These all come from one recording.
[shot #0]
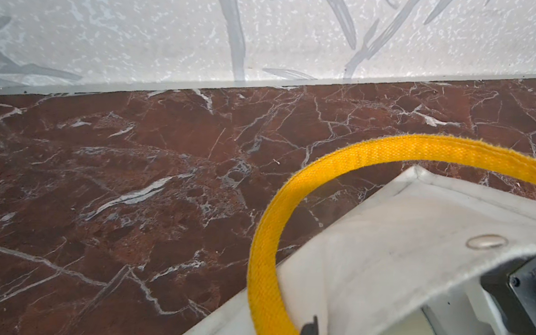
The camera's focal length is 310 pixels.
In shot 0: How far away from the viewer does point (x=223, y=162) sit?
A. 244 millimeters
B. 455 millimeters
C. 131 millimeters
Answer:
B. 455 millimeters
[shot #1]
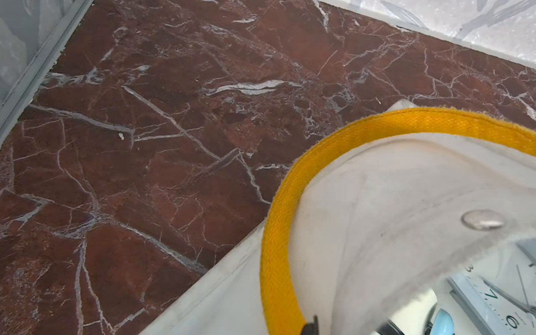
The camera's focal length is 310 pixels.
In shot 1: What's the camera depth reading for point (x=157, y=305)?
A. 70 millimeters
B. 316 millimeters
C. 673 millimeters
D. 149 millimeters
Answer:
B. 316 millimeters
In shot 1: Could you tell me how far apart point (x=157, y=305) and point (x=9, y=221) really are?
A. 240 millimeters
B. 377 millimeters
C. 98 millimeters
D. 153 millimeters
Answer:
D. 153 millimeters
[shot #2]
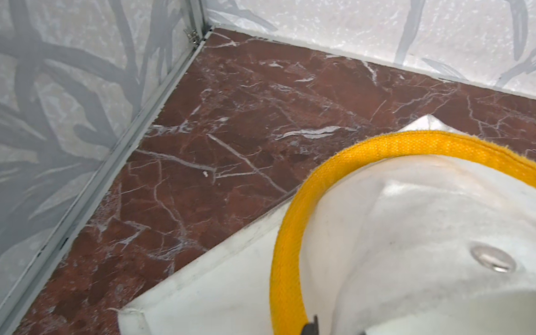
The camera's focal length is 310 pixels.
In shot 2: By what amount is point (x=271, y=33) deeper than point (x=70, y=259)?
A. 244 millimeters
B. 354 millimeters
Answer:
A. 244 millimeters
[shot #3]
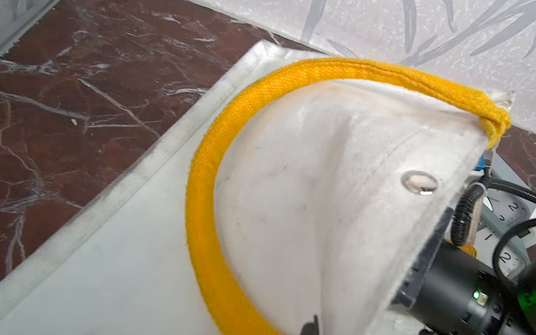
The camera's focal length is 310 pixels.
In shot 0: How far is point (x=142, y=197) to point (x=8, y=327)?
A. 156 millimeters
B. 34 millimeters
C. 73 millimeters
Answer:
A. 156 millimeters
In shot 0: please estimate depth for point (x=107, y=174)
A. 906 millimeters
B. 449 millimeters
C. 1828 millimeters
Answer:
B. 449 millimeters
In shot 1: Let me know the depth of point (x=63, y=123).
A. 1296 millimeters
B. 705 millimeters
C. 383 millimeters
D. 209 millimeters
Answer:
C. 383 millimeters
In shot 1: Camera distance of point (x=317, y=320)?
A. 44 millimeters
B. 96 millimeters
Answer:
B. 96 millimeters
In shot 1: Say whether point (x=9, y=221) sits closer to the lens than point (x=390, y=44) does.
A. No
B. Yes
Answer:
B. Yes
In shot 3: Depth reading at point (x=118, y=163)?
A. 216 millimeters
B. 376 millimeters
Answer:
B. 376 millimeters
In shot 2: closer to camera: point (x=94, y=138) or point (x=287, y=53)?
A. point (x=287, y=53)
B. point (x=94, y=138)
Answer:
B. point (x=94, y=138)
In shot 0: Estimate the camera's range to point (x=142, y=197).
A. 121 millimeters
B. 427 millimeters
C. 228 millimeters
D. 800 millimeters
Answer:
B. 427 millimeters
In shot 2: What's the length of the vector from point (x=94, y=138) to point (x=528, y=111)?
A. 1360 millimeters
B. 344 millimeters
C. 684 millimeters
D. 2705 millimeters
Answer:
C. 684 millimeters
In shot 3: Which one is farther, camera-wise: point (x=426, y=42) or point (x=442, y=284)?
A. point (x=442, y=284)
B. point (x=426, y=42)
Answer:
B. point (x=426, y=42)
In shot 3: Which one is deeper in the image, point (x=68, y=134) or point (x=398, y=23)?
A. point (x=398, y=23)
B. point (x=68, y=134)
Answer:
A. point (x=398, y=23)
